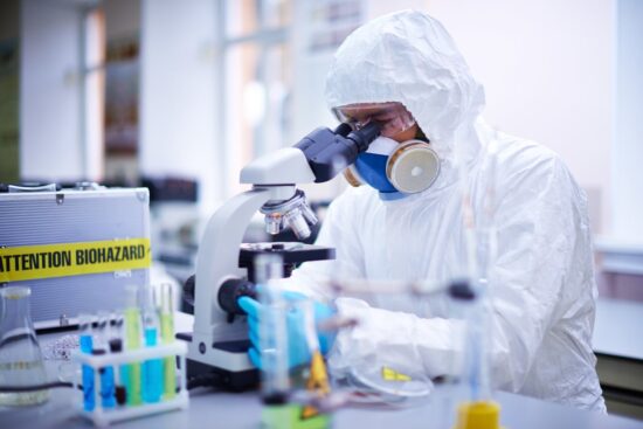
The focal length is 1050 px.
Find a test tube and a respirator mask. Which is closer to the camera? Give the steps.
Test tube: at (272, 331), depth ≈ 123.9 cm
Respirator mask: at (389, 152), depth ≈ 157.7 cm
Compare the depths: 123.9 < 157.7
Closer: test tube
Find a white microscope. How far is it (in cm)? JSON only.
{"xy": [228, 235], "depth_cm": 141.0}
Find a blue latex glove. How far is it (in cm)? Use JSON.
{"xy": [291, 329], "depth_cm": 123.9}
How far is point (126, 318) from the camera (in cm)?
128.5
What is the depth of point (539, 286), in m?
1.463
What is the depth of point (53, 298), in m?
1.716
